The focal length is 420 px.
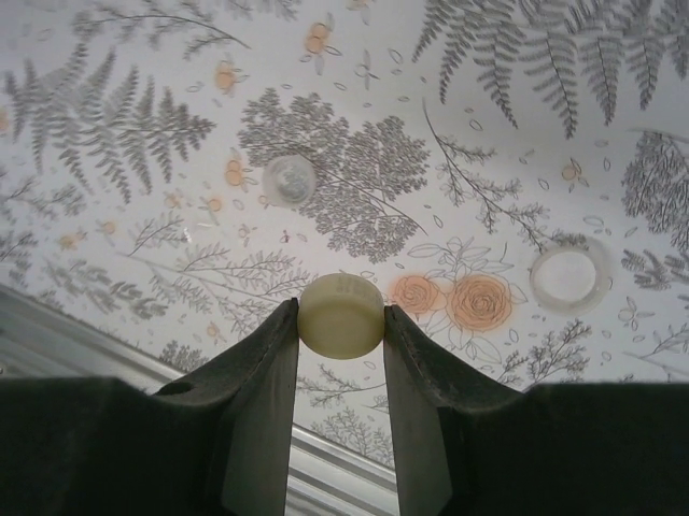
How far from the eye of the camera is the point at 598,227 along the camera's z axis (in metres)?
0.242

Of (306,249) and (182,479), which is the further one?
(306,249)

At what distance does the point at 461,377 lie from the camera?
3.21 inches

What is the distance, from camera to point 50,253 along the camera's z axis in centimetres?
32.8

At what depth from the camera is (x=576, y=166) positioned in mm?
236

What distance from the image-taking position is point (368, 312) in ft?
0.442

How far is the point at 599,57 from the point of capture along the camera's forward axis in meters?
0.219

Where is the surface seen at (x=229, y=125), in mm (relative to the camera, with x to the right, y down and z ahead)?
(-74, -84, 269)

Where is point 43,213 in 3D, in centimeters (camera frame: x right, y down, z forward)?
(-23.0, -3.3, 31.8)

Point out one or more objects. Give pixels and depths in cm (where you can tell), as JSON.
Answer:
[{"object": "pale yellowish round plastic cap", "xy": [340, 314], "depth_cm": 13.5}, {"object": "whitish round cap", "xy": [571, 275], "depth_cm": 25.2}, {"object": "translucent clear round cap", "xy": [287, 180]}]

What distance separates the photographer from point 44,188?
1.023ft

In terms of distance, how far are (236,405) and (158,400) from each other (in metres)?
0.023

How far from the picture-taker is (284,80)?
0.254 meters

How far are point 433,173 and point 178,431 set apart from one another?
0.228 metres

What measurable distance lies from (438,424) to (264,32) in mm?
252

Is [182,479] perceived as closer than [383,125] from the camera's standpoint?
Yes

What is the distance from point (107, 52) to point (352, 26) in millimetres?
162

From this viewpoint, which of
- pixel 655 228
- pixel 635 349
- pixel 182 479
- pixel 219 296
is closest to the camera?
pixel 182 479
